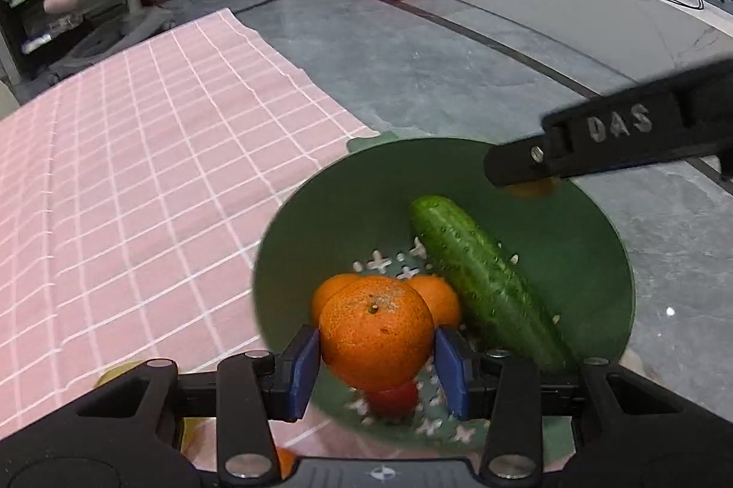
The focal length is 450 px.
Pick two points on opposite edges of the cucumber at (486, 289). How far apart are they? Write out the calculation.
Actual size ≈ 3.6 cm
Opposite edges: (463, 306), (516, 269)
Size in the image = √((516 − 463)² + (306 − 269)²) = 65 px
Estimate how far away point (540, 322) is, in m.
0.214
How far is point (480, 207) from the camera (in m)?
0.293
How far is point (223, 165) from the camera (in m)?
0.408
